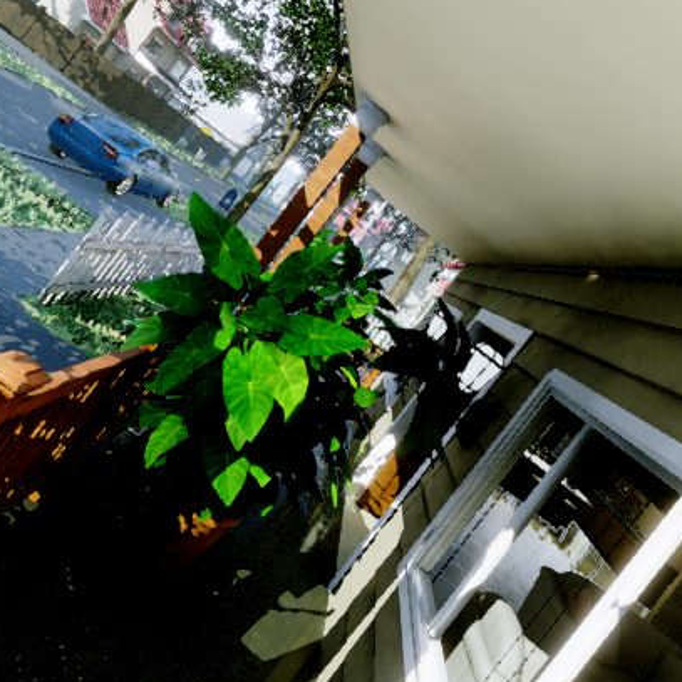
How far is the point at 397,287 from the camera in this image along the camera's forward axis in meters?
37.4

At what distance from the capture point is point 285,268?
2263 millimetres

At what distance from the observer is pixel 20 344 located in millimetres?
4971

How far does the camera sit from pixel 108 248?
20.2 ft

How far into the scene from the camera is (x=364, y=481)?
17.7ft

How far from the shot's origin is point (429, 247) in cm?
3671

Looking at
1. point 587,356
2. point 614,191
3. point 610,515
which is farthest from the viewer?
point 610,515

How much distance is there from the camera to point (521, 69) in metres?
1.69

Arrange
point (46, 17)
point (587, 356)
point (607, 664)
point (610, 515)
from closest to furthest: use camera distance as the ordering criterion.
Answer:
1. point (587, 356)
2. point (607, 664)
3. point (610, 515)
4. point (46, 17)

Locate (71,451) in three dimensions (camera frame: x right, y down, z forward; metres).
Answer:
(-1.29, 0.52, 2.88)

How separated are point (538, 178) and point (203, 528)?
2.47 meters

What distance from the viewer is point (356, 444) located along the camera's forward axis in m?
6.44

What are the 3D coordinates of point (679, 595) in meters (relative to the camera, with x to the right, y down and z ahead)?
(5.59, 4.15, 8.63)

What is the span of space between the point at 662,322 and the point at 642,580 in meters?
1.09

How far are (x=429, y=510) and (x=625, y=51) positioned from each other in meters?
2.59

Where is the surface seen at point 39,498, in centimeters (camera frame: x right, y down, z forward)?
(-145, 75, 293)

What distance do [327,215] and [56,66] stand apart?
3511 cm

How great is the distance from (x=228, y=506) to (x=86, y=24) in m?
42.1

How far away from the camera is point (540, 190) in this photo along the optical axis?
2.64 m

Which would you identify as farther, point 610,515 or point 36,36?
point 36,36

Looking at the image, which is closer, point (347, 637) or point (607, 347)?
point (607, 347)

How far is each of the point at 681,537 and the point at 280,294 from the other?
1.62 metres

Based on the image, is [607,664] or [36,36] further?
[36,36]
